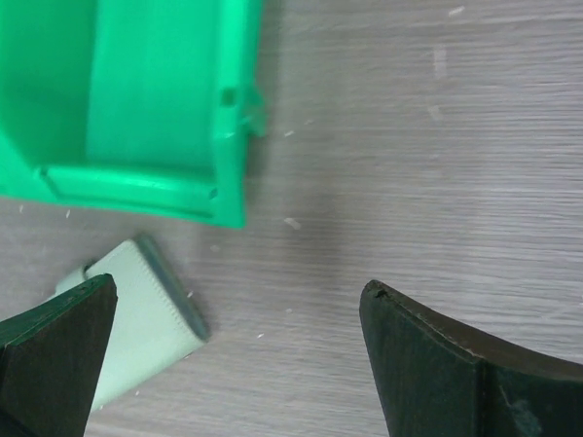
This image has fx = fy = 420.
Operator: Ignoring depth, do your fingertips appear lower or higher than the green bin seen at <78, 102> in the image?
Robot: lower
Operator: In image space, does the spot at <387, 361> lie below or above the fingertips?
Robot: below
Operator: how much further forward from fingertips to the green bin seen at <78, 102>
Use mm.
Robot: 136 mm
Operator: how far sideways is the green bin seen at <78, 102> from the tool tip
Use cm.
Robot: left: 9.3 cm
